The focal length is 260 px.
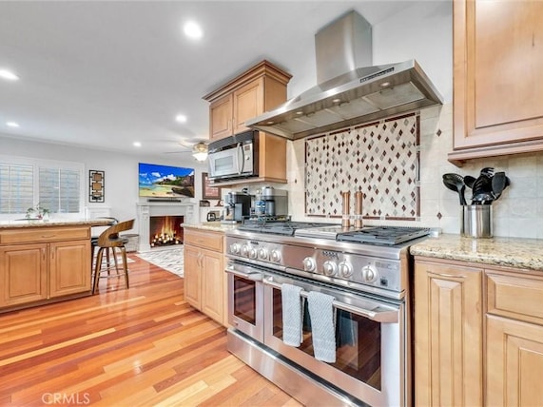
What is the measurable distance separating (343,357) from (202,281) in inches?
57.9

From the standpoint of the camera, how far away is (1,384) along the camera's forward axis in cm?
160

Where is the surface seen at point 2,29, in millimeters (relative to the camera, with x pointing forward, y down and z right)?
(1941, -1281, -1977)

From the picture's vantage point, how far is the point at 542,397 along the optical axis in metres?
0.88

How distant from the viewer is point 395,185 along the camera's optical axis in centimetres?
181

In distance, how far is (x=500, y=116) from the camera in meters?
1.18

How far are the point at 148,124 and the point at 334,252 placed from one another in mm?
3932

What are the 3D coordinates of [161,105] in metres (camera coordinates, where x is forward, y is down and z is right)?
(3.39, -1.27, -1.42)

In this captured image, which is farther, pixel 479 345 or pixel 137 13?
pixel 137 13

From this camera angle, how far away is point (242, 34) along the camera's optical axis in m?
1.97

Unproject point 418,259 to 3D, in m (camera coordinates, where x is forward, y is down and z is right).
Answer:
(1.12, 0.24, 0.63)

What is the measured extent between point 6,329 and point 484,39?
397 cm

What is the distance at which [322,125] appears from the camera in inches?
84.6

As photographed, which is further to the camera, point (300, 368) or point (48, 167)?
point (48, 167)

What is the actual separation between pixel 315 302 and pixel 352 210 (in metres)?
0.90

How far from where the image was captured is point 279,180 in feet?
8.15

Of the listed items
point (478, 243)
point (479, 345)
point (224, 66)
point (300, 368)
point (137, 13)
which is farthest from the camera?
point (224, 66)

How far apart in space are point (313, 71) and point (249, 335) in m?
2.31

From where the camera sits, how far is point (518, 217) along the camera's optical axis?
1.39 meters

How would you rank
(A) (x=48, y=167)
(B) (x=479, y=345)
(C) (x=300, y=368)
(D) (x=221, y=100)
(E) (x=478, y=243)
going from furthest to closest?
1. (A) (x=48, y=167)
2. (D) (x=221, y=100)
3. (C) (x=300, y=368)
4. (E) (x=478, y=243)
5. (B) (x=479, y=345)

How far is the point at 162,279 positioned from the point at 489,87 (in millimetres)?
4048

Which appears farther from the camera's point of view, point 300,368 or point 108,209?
point 108,209

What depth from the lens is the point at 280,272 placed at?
159 cm
